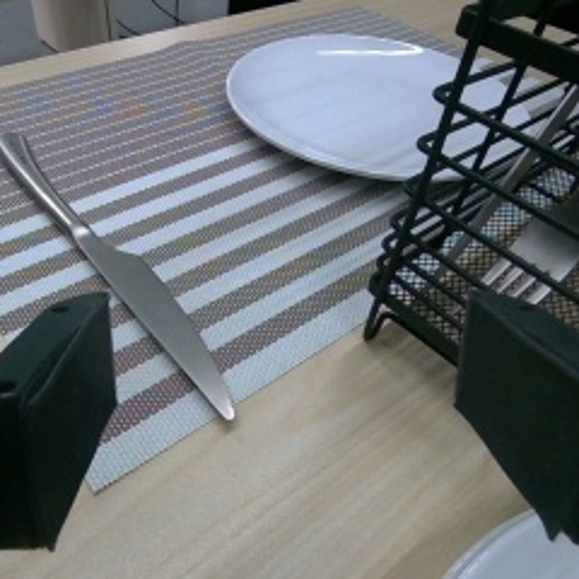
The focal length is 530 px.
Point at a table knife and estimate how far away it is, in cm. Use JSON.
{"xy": [124, 283], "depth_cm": 23.4}
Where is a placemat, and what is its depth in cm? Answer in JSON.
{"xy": [220, 182], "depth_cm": 30.2}
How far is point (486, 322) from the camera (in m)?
0.09
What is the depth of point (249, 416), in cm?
19.9
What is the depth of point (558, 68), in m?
0.12
